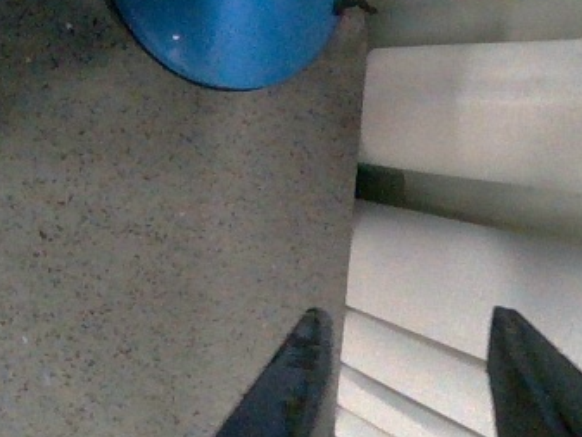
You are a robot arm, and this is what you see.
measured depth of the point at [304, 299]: 0.412 metres
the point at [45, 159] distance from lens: 0.311 metres
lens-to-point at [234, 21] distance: 0.333 metres
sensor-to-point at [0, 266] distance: 0.307 metres
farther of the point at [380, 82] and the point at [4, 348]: the point at [380, 82]
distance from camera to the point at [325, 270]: 0.419 metres
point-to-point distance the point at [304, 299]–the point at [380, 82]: 0.137 metres
